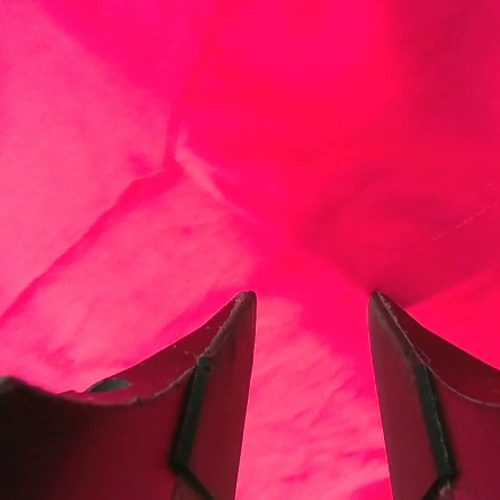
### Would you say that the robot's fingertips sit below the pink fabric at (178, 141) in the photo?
Yes.

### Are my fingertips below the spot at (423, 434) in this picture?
No.

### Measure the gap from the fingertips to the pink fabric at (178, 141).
Around 9.6 cm, I'd say.

